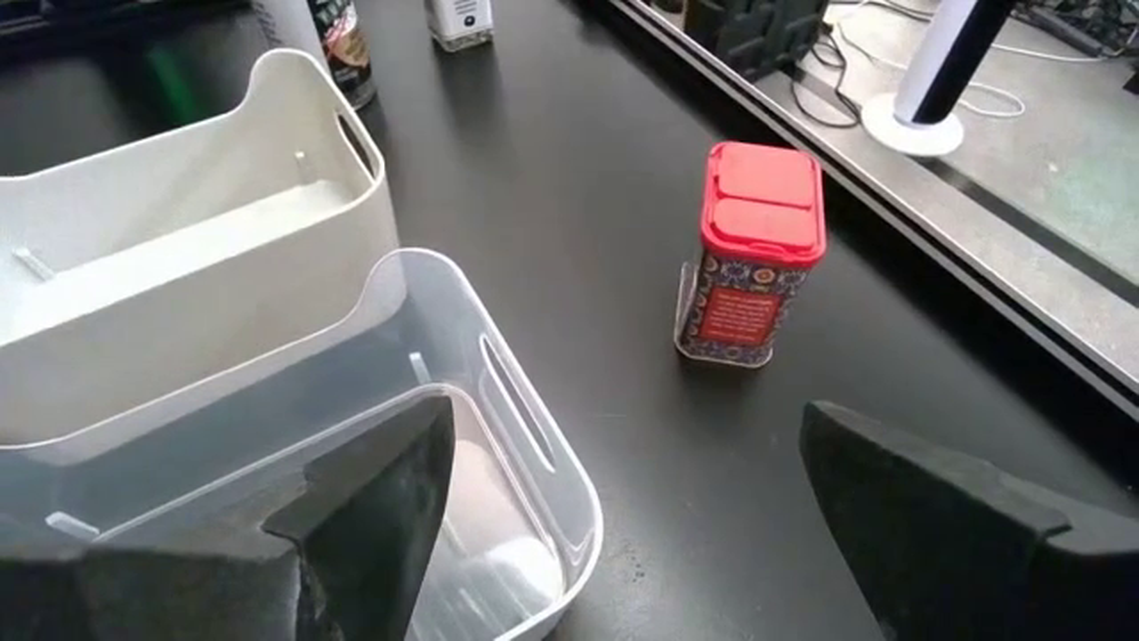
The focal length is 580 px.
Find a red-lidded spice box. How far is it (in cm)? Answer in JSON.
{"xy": [760, 216], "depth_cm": 22.4}
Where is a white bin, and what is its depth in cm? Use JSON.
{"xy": [203, 234], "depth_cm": 32.8}
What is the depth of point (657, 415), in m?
0.265
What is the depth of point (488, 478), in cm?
24.6
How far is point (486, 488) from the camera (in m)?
0.244
